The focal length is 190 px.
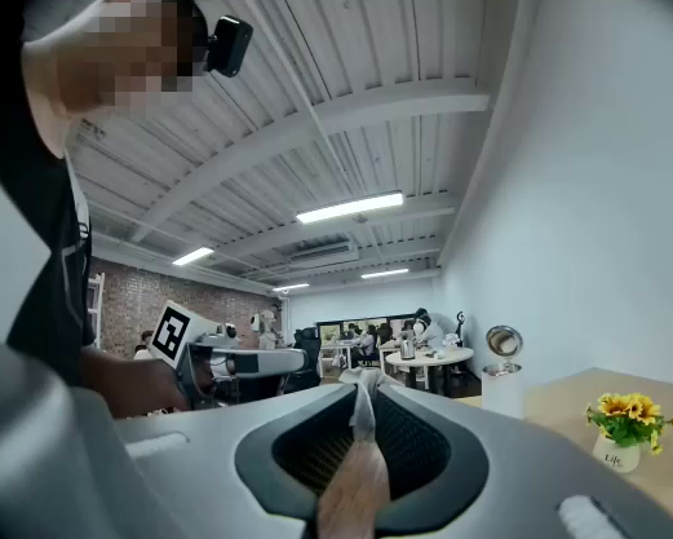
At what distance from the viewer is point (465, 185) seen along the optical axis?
1.81 metres

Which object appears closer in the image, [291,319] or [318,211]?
[318,211]

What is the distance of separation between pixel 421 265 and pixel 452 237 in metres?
1.39

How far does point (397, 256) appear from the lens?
392.9 centimetres

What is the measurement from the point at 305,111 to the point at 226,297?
454.9 centimetres

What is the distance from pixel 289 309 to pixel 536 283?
16.946ft

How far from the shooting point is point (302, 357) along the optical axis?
205mm

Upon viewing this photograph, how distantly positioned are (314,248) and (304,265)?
52.7 centimetres

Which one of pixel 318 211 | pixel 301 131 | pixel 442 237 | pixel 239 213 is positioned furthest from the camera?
pixel 442 237

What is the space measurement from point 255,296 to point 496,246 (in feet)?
17.93

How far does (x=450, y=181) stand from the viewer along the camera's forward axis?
2.17 metres

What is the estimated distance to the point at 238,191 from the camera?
236.3cm

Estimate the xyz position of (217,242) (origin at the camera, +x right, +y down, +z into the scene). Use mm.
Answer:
(-2307, -551, 3608)

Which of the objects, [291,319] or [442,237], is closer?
[442,237]

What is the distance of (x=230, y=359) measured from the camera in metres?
0.18

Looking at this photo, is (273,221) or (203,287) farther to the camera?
(203,287)

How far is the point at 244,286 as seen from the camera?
15.803 feet

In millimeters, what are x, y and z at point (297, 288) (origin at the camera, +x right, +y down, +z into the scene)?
(-1010, 492, 5070)

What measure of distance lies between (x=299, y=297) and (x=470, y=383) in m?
4.34

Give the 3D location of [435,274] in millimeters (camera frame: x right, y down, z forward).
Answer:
(2233, 87, 4052)

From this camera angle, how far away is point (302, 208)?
284.1 cm

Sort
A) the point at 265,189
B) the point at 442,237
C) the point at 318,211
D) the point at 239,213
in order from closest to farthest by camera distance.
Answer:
the point at 318,211, the point at 265,189, the point at 239,213, the point at 442,237

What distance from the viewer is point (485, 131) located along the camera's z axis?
3.766 feet
